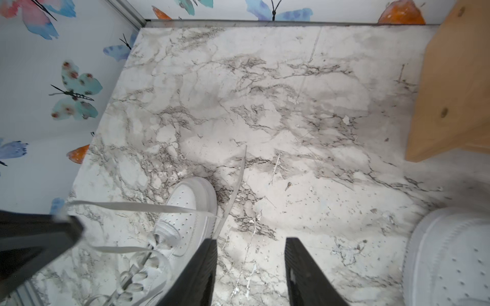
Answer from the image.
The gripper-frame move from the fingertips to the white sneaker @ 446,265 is 17.4 cm to the right, 6.1 cm down and 3.1 cm forward.
